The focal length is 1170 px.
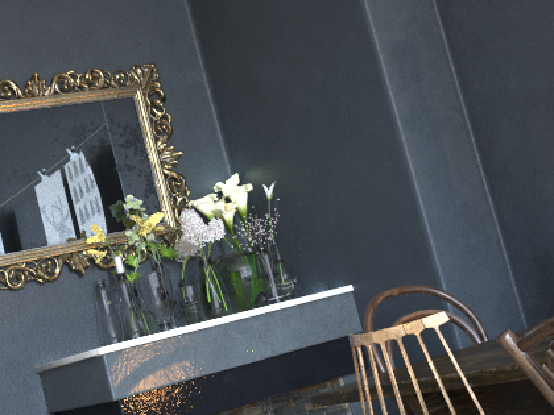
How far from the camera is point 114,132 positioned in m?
4.50

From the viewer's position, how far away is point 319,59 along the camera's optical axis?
4124 millimetres

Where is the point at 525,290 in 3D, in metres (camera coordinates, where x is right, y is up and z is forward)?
(0.82, -0.27, 3.89)

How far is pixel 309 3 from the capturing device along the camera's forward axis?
412 cm

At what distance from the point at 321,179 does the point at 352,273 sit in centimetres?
36

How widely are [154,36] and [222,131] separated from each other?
18.5 inches

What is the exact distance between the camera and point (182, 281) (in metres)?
4.47

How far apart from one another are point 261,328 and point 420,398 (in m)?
1.79

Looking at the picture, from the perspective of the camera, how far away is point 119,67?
4.60 metres

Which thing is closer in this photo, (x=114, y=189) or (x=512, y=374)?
(x=512, y=374)

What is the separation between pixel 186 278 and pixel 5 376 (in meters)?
0.81

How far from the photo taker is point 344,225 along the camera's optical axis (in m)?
4.16

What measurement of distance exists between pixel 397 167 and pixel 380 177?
101 millimetres

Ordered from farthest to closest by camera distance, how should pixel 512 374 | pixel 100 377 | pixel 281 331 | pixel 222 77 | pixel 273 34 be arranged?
pixel 222 77
pixel 273 34
pixel 281 331
pixel 100 377
pixel 512 374

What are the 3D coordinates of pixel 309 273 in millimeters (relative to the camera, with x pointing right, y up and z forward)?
(121, -248, 4401)

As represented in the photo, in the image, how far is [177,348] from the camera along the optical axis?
12.5ft

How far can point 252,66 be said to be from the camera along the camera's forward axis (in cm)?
449

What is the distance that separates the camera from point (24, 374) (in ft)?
13.6

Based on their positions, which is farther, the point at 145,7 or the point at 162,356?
the point at 145,7

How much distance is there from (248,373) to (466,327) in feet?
2.97

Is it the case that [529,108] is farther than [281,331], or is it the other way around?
[281,331]

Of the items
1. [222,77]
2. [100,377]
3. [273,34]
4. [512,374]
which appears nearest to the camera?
[512,374]

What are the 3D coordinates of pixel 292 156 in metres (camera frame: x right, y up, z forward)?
(0.06, 0.19, 4.37)
